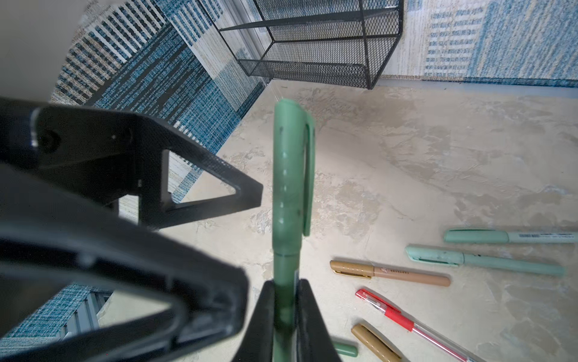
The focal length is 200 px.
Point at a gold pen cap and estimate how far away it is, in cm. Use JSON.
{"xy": [352, 269], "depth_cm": 27.6}
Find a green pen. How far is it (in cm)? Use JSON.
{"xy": [456, 235], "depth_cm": 24.9}
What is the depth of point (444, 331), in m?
0.221
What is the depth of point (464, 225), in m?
0.258
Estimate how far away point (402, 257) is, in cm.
26.9
